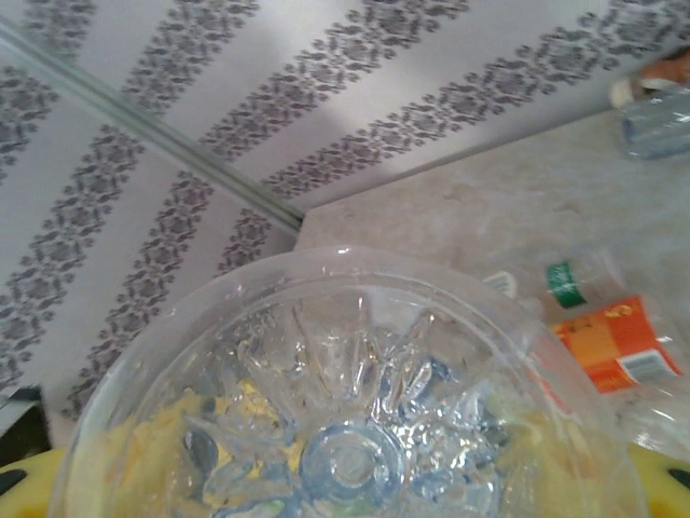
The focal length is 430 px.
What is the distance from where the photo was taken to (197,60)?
1.843 ft

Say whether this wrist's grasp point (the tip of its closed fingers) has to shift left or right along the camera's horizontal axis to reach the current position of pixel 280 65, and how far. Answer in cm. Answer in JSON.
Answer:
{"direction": "left", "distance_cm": 8.2}

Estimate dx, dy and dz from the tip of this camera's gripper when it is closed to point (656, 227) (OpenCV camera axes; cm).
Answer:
(26.2, -6.6, 26.1)

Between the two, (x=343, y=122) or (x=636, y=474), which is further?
(x=343, y=122)

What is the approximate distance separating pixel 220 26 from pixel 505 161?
0.38m

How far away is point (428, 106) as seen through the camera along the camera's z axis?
526 mm

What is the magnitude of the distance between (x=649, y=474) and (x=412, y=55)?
0.48 meters

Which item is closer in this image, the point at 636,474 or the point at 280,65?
the point at 636,474

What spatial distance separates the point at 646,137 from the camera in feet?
1.21

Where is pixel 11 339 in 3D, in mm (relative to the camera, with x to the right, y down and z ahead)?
(-454, 103, 570)

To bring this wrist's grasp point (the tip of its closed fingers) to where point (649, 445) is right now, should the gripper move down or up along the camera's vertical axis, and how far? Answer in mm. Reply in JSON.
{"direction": "down", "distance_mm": 91}

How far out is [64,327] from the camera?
2.005 feet

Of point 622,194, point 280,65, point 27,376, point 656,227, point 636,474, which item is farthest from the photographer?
point 27,376

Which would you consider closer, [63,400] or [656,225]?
[656,225]

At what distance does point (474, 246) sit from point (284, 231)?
0.48 metres

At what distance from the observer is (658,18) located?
0.36 m

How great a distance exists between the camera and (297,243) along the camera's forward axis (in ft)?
2.69

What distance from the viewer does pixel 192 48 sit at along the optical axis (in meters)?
0.54

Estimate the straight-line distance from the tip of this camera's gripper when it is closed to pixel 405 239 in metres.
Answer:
0.51

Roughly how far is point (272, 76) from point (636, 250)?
45.8cm

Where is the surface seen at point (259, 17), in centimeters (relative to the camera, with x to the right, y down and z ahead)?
(-9.7, -27.7, 47.5)

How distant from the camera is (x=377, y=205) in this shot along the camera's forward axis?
26.45 inches

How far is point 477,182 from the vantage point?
53.2 cm

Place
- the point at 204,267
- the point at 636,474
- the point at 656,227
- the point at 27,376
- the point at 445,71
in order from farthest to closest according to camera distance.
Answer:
the point at 204,267
the point at 27,376
the point at 445,71
the point at 656,227
the point at 636,474

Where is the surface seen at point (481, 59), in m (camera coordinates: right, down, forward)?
(0.145, -0.216, 0.448)

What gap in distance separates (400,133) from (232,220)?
1.247ft

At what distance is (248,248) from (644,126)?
647 millimetres
